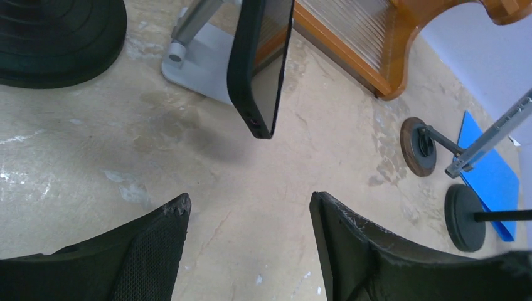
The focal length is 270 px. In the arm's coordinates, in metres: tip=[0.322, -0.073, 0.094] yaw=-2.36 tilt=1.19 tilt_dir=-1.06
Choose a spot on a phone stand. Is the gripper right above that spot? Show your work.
Phone stand: pixel (194, 64)
Going straight down, the gripper lands at: (202, 208)
Gap right in the picture ~ -0.020 m
Gap up in the picture ~ 0.115 m
Picture right, in the arm's axes = (cos(yaw), sin(yaw)) = (cos(-2.36), sin(-2.36)) = (-0.710, -0.704)
Picture up, in the arm's axes = (-sin(yaw), cos(yaw)) = (0.704, -0.710)
Move = gap right * picture right + gap up * picture up = -0.020 * (-0.710, -0.704) + 0.115 * (0.704, -0.710) = (0.095, -0.068) m
New position = tip + move = (0.322, -0.073) + (0.095, -0.068) = (0.417, -0.141) m
Length of the move = sqrt(0.095**2 + (-0.068)**2) = 0.117 m
Lined up (within 0.02 m)? 0.117 >= 0.02, so no
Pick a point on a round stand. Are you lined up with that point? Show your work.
Round stand: pixel (466, 230)
Going straight down, the gripper lands at: (202, 208)
Gap right in the picture ~ 0.430 m
Gap up in the picture ~ -0.018 m
Picture right, in the arm's axes = (cos(yaw), sin(yaw)) = (cos(-2.36), sin(-2.36)) = (-0.710, -0.704)
Picture up, in the arm's axes = (-sin(yaw), cos(yaw)) = (0.704, -0.710)
Move = gap right * picture right + gap up * picture up = 0.430 * (-0.710, -0.704) + (-0.018) * (0.704, -0.710) = (-0.318, -0.290) m
New position = tip + move = (0.322, -0.073) + (-0.318, -0.290) = (0.004, -0.363) m
Length of the move = sqrt((-0.318)**2 + (-0.290)**2) = 0.430 m
Lined up (within 0.02 m)? 0.430 >= 0.02, so no
